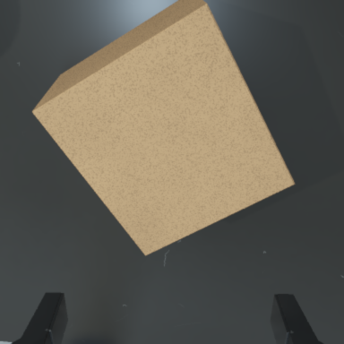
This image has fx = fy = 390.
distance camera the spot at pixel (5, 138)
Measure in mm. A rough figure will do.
roughly 315 mm
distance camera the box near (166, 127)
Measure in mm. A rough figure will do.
roughly 229 mm
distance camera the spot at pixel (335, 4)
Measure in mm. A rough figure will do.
roughly 280 mm
